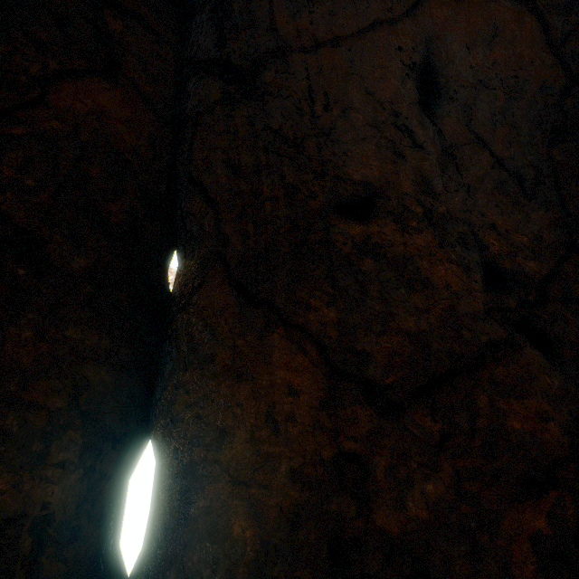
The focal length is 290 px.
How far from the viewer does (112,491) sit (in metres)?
1.23

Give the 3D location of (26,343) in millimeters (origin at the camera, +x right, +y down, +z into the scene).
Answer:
(-1012, 207, 1115)

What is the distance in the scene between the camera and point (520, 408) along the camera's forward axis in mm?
1194

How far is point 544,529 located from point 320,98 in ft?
7.45

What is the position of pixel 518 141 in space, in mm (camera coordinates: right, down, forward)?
(1674, -1080, 2113)

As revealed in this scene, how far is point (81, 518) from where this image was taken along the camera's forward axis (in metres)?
1.08

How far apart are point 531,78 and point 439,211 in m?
1.36

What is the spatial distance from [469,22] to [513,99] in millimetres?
599

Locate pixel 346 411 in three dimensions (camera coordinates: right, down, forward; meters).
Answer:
(0.23, 0.49, 1.17)

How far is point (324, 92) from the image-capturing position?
5.74ft

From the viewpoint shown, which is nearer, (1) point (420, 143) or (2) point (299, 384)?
(2) point (299, 384)

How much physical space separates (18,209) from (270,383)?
1331mm

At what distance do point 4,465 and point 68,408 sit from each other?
8.8 inches

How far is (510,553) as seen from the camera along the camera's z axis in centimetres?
102

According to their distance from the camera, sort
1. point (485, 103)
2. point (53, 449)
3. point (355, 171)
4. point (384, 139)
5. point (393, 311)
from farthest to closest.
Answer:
point (485, 103) → point (384, 139) → point (355, 171) → point (393, 311) → point (53, 449)

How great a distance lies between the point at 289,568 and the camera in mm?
917

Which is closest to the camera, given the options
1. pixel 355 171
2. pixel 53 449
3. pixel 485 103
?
pixel 53 449

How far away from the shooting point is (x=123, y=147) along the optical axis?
156 centimetres

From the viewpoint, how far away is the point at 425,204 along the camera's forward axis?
175cm

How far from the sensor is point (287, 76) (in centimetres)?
172

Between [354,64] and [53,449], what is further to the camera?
[354,64]

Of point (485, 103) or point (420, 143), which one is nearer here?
point (420, 143)

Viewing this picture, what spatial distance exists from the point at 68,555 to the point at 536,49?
3.78 metres
